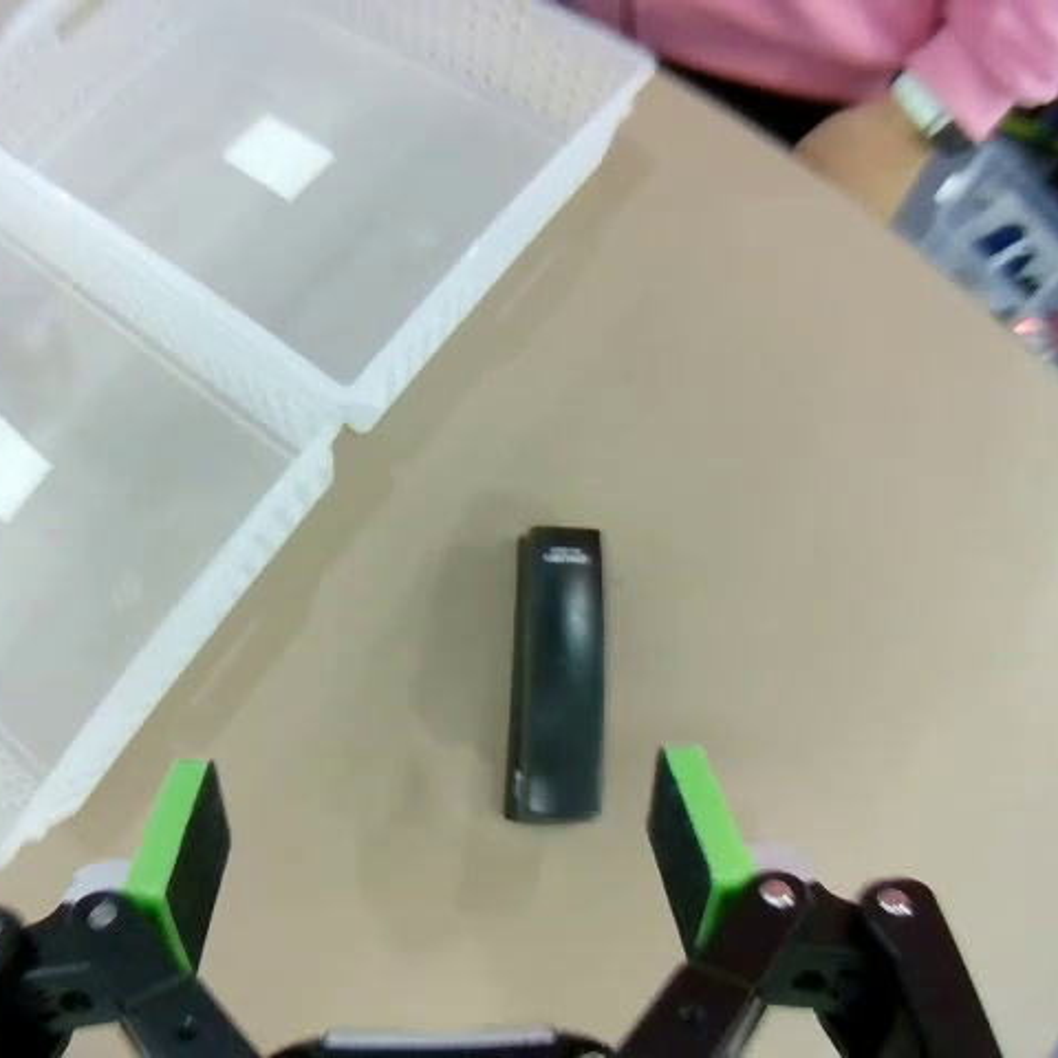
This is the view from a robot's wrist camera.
- the stapler_width (cm): 3
- the stapler size along longest axis (cm): 11
- camera range to the stapler (cm): 28
